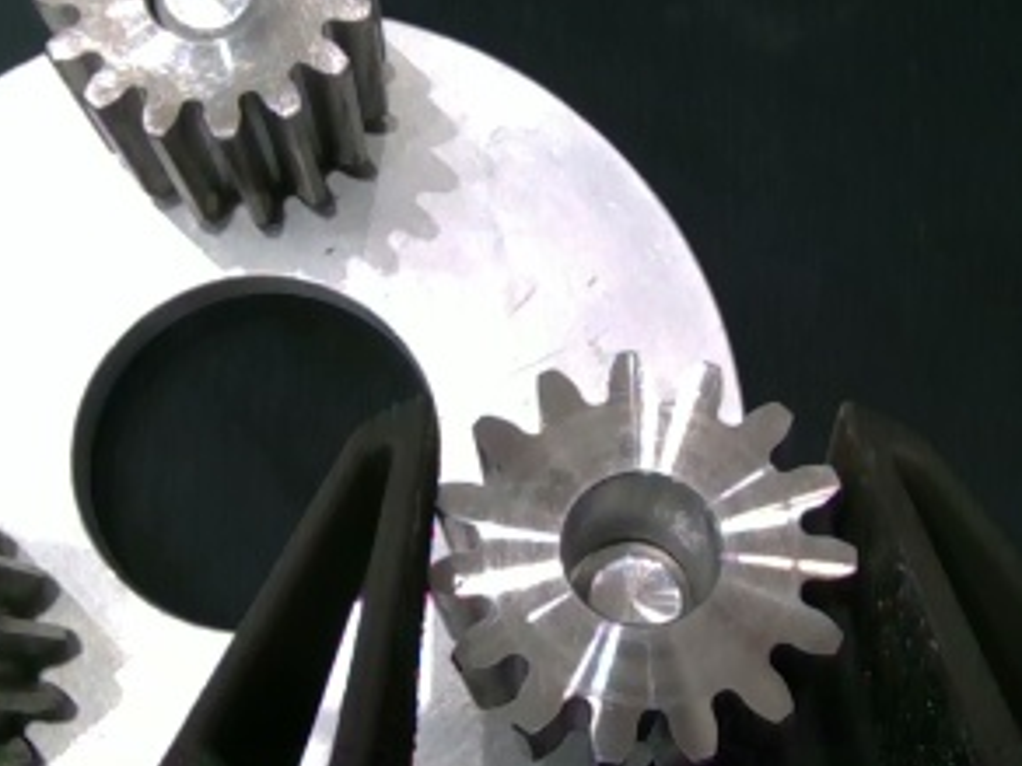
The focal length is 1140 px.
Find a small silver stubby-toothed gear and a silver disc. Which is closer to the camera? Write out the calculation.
Small silver stubby-toothed gear: pixel (211, 1), depth ≈ 14.4 cm
Silver disc: pixel (502, 250), depth ≈ 16.7 cm
Comparison: 14.4 < 16.7
Closer: small silver stubby-toothed gear
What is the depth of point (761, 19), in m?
0.183
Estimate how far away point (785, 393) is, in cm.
16.9
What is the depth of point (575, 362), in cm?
16.3
